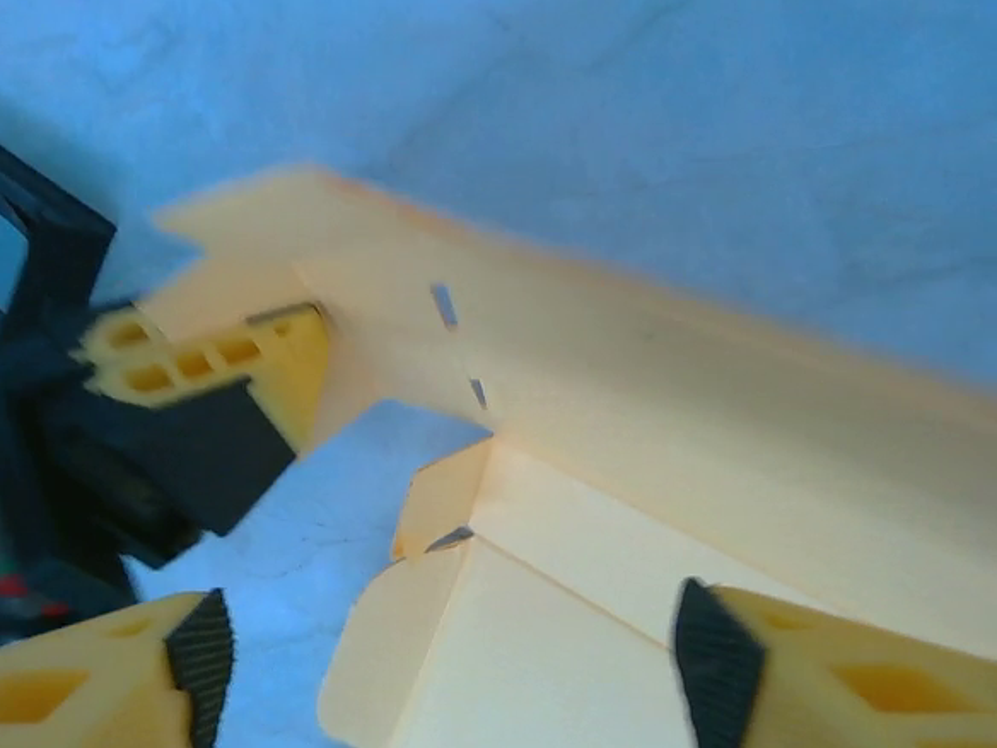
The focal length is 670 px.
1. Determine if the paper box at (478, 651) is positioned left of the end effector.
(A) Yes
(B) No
(B) No
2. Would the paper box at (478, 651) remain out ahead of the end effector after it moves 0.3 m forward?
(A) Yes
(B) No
(B) No
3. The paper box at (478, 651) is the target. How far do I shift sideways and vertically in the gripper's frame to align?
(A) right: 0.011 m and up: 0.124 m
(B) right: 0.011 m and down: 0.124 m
(B) right: 0.011 m and down: 0.124 m
